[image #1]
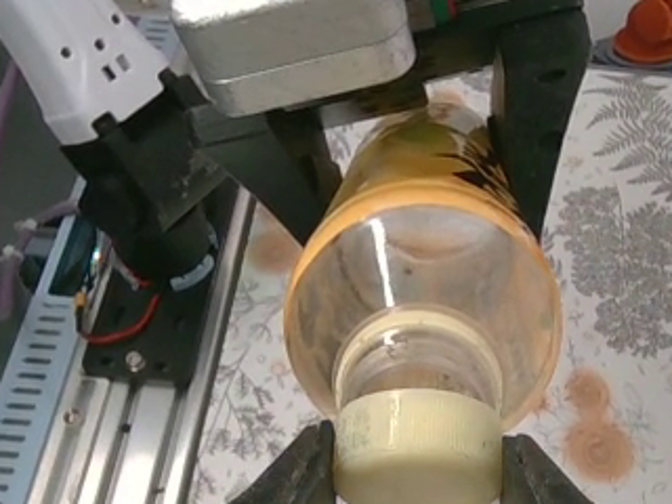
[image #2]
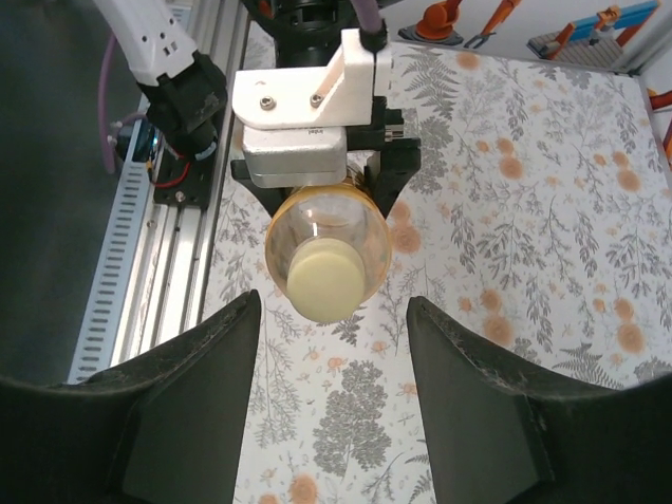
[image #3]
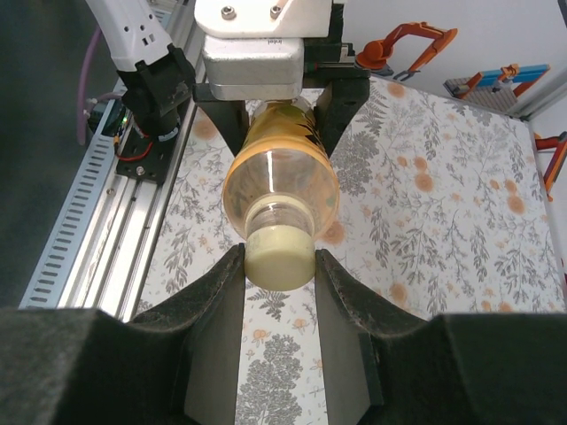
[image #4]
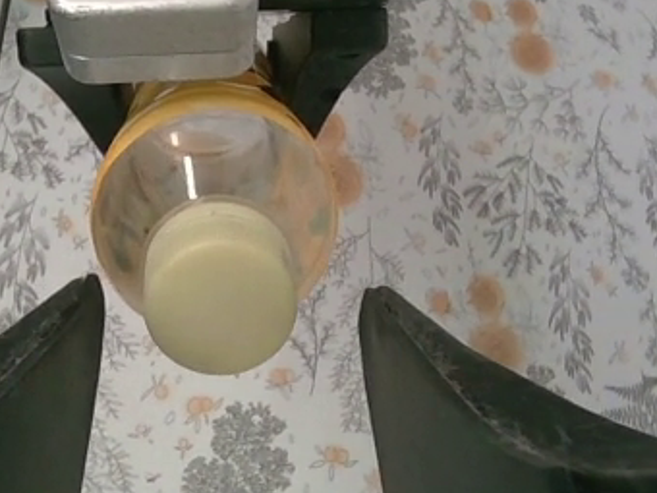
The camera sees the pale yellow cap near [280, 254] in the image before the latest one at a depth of 13.4 cm.
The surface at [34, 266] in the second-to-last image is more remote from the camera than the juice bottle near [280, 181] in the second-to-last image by 27.9 cm.
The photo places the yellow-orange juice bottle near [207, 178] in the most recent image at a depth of 16.8 cm.
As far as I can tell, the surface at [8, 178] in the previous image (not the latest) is 47.6 cm from the camera.
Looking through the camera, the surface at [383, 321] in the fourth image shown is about 13.0 cm away.
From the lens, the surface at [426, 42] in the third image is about 71.7 cm away.
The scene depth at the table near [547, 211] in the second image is 62.5 cm.
